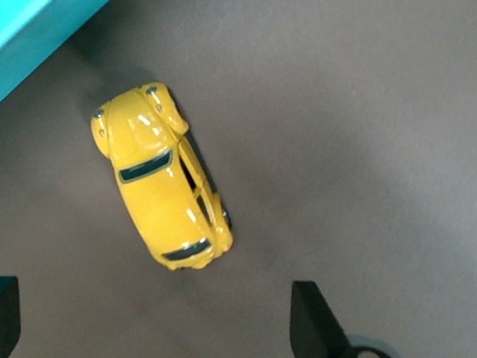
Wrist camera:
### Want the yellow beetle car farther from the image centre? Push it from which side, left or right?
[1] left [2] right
[2] right

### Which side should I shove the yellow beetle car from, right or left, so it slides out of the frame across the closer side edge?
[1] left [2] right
[2] right

